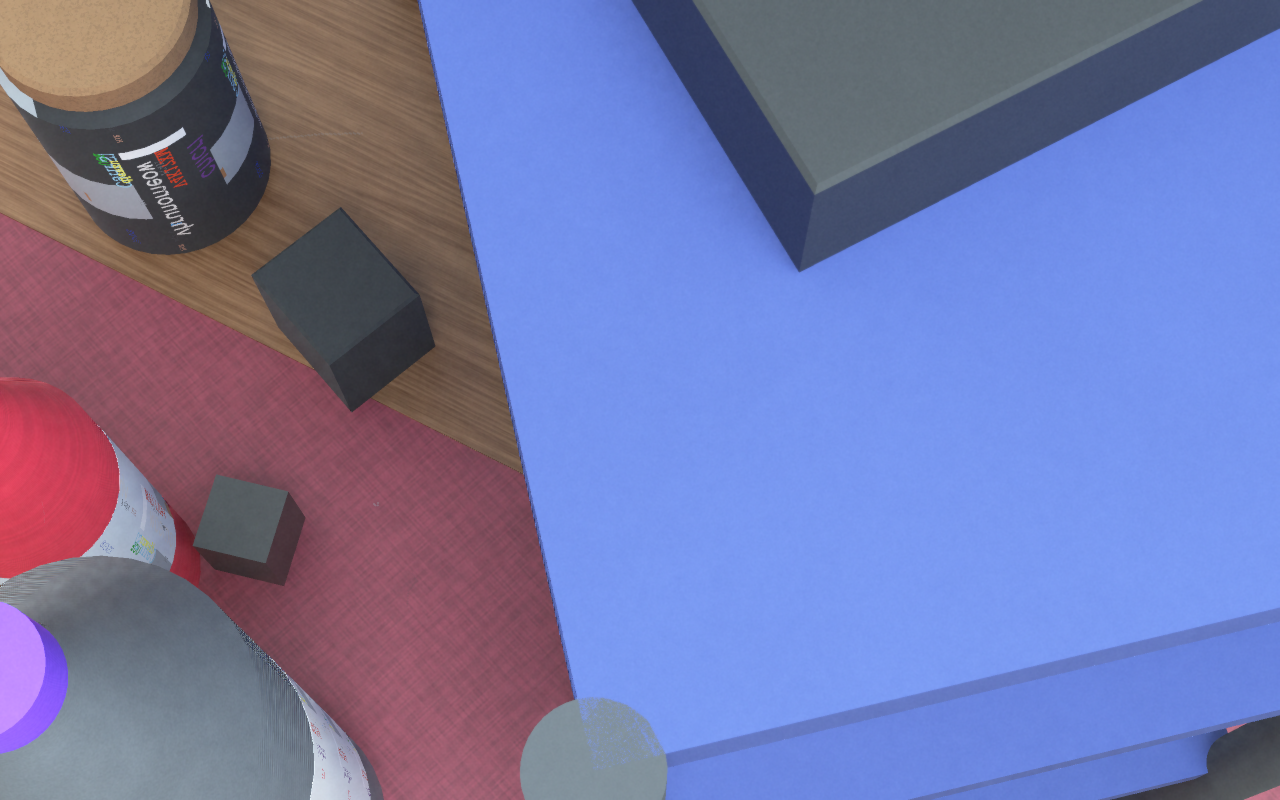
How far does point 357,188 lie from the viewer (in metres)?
0.758

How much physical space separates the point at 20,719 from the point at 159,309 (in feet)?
1.258

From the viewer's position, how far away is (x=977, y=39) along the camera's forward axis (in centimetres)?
23.1

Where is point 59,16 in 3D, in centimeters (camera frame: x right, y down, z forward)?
(-19.8, -13.1, 63.1)

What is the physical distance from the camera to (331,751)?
0.567 meters

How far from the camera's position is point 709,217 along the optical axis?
0.251 metres

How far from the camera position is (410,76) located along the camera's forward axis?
77.5 centimetres

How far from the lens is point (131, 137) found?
0.649 m

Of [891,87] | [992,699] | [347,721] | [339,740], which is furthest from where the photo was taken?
[347,721]

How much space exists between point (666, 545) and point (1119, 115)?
8.8 cm

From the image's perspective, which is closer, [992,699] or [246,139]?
[992,699]

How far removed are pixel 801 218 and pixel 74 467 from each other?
385 mm

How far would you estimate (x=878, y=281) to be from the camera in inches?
9.78

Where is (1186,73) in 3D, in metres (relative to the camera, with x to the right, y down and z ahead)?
(0.076, -0.045, 0.256)

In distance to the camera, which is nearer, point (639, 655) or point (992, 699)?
point (639, 655)

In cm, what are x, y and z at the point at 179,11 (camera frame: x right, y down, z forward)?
(-15.7, -13.3, 63.1)

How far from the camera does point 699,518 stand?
0.238 meters

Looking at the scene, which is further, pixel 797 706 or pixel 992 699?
pixel 992 699

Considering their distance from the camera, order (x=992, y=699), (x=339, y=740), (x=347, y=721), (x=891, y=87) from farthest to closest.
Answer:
1. (x=347, y=721)
2. (x=339, y=740)
3. (x=992, y=699)
4. (x=891, y=87)

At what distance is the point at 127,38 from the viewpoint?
62.8cm

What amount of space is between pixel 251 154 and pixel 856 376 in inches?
20.52

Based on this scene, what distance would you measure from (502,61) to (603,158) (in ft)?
0.068

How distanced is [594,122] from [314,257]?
0.446m
